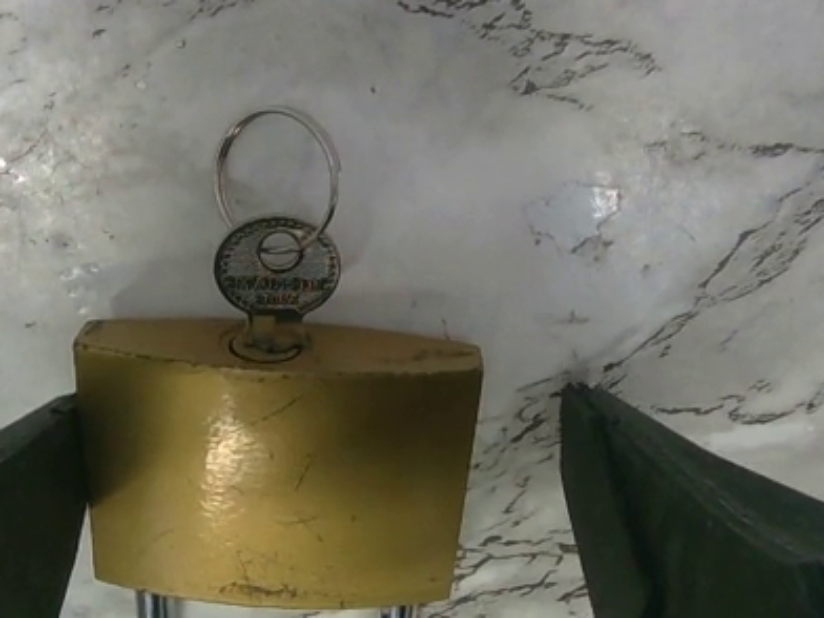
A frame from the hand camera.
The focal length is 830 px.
**Depth of the small key near 274,268 from the viewer?
A: 3 inches
B: 10 inches
C: 5 inches
D: 2 inches**
C

